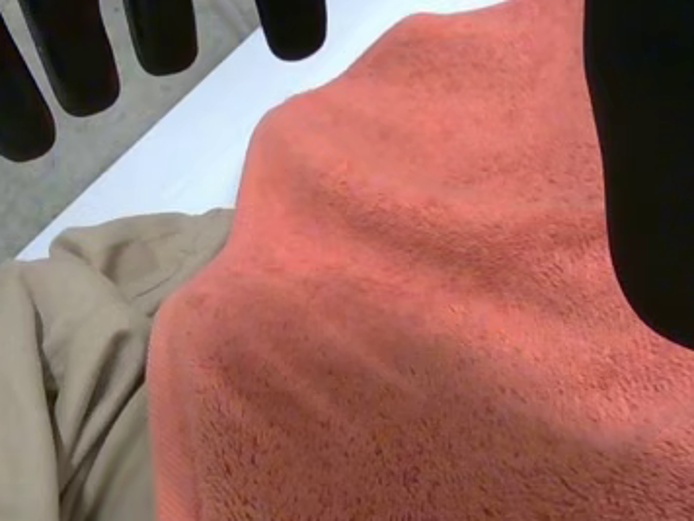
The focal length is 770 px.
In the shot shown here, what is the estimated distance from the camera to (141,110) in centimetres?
61.3

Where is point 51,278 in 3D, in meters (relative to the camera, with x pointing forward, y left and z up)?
(0.317, 0.126, -0.007)

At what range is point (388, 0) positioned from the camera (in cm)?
54.9

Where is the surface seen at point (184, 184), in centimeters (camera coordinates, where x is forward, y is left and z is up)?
(52.0, 11.2, 5.2)

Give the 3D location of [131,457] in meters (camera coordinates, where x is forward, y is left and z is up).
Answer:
(0.251, 0.072, -0.066)

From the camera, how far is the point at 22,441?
246 mm

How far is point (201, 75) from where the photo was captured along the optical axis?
64.2 centimetres

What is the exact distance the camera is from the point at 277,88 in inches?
21.73

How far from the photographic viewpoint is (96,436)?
256 millimetres

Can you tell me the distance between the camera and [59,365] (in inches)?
10.84

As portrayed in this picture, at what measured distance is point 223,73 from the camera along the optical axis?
0.62 m

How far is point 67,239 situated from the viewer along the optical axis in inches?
14.55
